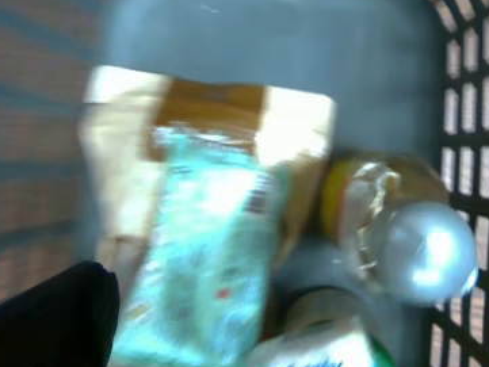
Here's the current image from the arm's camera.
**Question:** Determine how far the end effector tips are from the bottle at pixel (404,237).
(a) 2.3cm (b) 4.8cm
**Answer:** b

